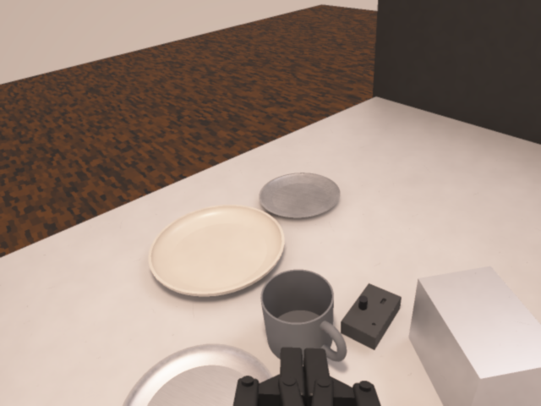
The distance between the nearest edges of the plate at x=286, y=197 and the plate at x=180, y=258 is 1.8 centimetres.
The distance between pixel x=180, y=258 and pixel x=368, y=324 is 29.0 centimetres.
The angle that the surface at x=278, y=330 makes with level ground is 89 deg.
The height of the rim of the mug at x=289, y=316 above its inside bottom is 6.6 centimetres.
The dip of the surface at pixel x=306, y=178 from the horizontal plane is 22 deg.
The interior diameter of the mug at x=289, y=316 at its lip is 7.5 centimetres.
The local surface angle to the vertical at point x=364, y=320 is 90 deg.
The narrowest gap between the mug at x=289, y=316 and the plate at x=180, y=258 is 5.2 centimetres.
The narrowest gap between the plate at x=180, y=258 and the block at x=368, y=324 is 12.0 centimetres.
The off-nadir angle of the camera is 56 deg.
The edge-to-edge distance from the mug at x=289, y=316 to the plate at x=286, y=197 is 18.0 centimetres.
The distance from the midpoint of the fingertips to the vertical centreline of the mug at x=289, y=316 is 21.0 centimetres.
